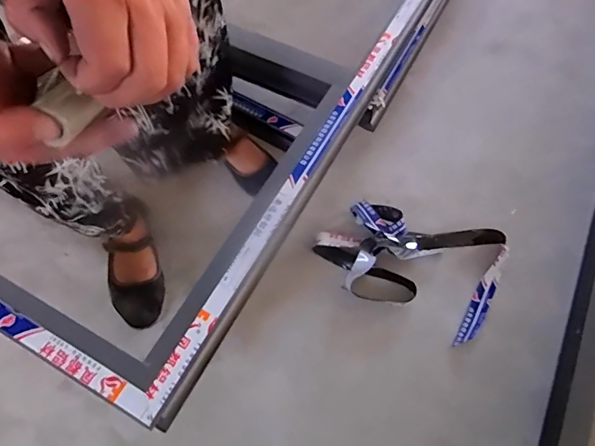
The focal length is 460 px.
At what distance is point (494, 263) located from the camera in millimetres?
843

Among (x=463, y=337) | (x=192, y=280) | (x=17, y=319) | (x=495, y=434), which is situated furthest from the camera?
(x=192, y=280)

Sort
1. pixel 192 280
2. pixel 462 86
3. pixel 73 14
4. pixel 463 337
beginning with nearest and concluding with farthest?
pixel 73 14
pixel 463 337
pixel 192 280
pixel 462 86

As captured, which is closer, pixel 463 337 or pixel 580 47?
pixel 463 337

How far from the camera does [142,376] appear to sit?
1.914 feet

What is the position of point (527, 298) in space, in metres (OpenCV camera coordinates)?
(0.407, 0.134, 0.807)

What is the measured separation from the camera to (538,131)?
3.320ft

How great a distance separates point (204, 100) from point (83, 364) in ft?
1.338

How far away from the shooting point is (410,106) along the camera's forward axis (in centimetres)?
102.8

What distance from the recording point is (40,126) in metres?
0.249

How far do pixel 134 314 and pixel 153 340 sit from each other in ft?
0.188

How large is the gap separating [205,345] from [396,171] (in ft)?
1.817

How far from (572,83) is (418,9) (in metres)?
0.422

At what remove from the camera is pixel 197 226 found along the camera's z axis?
0.957m

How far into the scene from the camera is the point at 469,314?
0.810 m

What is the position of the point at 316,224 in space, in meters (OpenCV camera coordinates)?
(0.036, 0.003, 0.887)

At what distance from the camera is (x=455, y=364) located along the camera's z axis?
769mm

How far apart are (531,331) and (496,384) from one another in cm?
11.4

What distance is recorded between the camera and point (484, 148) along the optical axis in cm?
98.5

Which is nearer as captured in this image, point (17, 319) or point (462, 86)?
point (17, 319)

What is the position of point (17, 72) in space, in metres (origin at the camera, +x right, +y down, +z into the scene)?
(-0.174, -0.094, 0.283)

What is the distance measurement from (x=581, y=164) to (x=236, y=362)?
0.796 metres

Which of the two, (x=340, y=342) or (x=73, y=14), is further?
(x=340, y=342)
